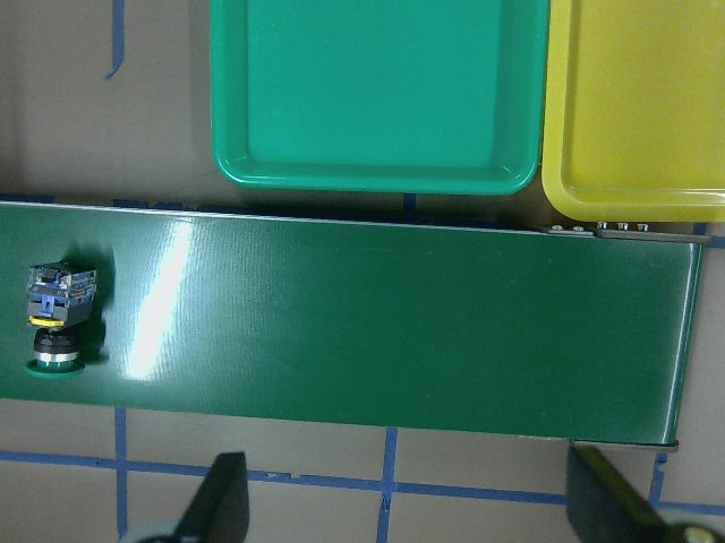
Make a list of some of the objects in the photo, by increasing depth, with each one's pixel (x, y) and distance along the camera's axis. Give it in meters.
1. small robot figurine: [60, 294]; 0.366 m
2. yellow plastic tray: [634, 111]; 0.411 m
3. green plastic tray: [377, 95]; 0.418 m

